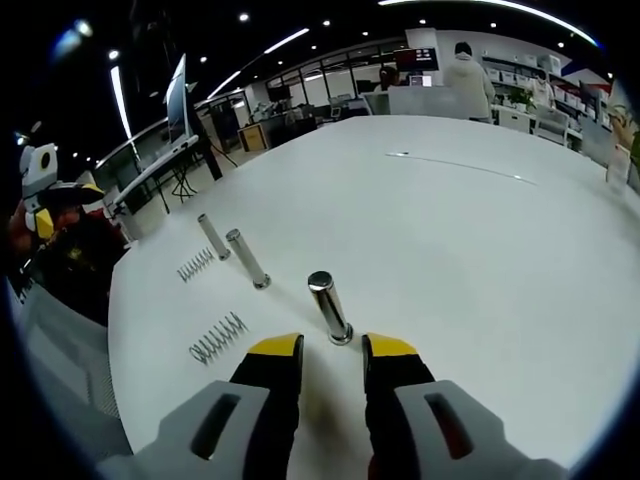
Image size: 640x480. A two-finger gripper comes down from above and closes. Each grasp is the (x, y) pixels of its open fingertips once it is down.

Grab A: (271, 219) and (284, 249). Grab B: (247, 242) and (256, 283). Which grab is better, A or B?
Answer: B

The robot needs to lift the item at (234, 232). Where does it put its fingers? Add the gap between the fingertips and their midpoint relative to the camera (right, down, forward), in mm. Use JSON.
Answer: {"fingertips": [[223, 275], [275, 248]], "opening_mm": 52, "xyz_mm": [-67, 15, 169]}

